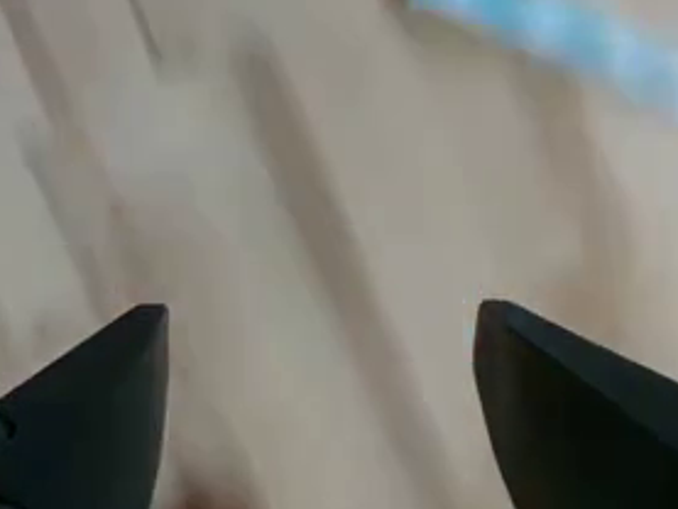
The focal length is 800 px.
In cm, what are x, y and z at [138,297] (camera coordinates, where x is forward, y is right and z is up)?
(29.0, -7.4, -1.6)

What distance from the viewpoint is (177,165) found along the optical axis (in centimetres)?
28.8

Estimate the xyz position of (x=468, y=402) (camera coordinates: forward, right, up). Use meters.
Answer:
(0.312, 0.048, -0.056)

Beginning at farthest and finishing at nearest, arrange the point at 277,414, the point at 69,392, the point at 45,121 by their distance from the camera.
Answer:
the point at 277,414 > the point at 45,121 > the point at 69,392

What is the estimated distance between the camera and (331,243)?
0.299 m

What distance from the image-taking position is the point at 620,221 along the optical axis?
314mm

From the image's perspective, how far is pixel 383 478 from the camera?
1.017 ft

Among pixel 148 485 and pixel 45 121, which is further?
pixel 45 121

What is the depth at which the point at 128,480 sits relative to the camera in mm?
84

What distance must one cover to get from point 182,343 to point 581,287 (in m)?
0.153

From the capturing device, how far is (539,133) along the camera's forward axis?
30.7 cm

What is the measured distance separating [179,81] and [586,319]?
0.178 meters

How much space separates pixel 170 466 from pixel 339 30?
0.570 ft

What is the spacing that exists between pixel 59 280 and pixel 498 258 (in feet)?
0.537

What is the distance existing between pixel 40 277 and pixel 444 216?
5.96 inches

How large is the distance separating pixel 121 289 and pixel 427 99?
0.134m

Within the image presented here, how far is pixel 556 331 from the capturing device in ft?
0.322

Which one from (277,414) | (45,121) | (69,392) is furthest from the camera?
(277,414)

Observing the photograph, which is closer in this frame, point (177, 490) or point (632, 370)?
point (632, 370)

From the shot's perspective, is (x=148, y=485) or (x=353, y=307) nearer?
(x=148, y=485)

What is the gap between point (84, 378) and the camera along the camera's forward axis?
0.079 metres

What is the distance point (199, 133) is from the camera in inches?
11.33

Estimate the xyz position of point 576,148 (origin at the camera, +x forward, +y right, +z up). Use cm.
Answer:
(30.9, 8.9, 4.1)
